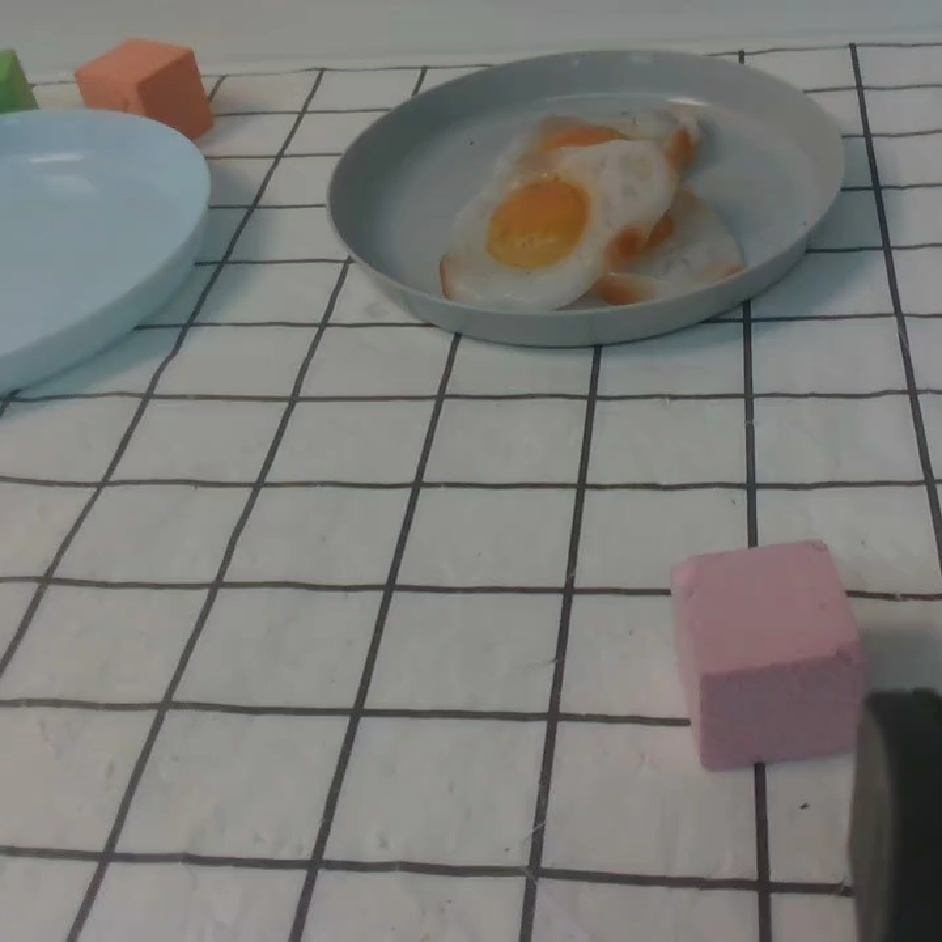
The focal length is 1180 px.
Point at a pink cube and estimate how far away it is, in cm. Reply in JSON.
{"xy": [766, 648], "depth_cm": 24.5}
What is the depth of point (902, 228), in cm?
42.2
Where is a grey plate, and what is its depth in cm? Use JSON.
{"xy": [403, 196], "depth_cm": 46.7}
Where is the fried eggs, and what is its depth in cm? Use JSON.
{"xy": [547, 223], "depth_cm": 40.9}
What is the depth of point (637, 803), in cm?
26.4
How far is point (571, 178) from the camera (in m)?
0.42
